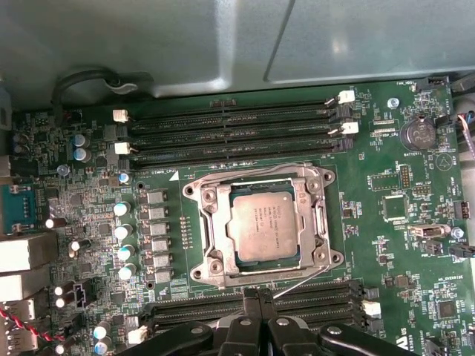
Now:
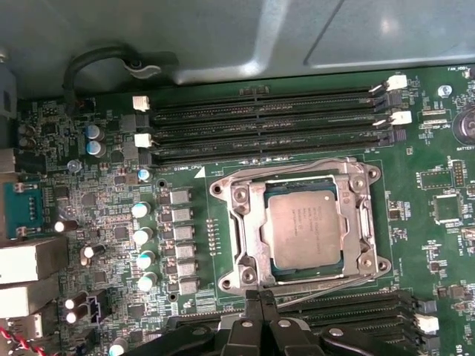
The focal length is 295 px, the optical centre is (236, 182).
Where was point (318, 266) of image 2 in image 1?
[277, 259]
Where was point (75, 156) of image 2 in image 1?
[64, 162]
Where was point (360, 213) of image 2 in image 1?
[315, 211]
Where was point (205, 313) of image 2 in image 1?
[178, 299]
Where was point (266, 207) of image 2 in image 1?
[231, 206]
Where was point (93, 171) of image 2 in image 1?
[80, 175]
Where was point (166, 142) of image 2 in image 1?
[144, 149]
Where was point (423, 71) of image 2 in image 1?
[374, 85]
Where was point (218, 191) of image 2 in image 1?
[190, 192]
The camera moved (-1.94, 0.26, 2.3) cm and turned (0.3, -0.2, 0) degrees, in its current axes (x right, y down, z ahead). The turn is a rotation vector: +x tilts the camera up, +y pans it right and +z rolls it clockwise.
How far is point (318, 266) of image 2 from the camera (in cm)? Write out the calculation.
In image 1: (277, 259)
Lens distortion: small
Corrected for the turn = (277, 259) rotated by (-0.3, 0.2, 0) degrees = (278, 261)
Parallax in x = 278 - 318 = -40 px
Pixels from centre = 278 - 236 = 42 px
Depth = (focal length * move right - pixels from centre * move ahead) / parallax = (295 * (-1.94) - 42 * 2.3) / (-40) = (-572.3 - 96.6) / (-40) = -668.9 / (-40) = 16.7 cm
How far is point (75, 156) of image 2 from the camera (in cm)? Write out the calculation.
In image 1: (64, 162)
Lens distortion: small
Corrected for the turn = (64, 162) rotated by (-0.3, 0.2, 0) degrees = (65, 164)
Parallax in x = 65 - 75 = -10 px
Pixels from centre = 65 - 236 = -171 px
Depth = (focal length * move right - pixels from centre * move ahead) / parallax = (295 * (-1.94) - (-171) * 2.3) / (-10) = (-572.3 - (-393.3)) / (-10) = -179 / (-10) = 17.9 cm
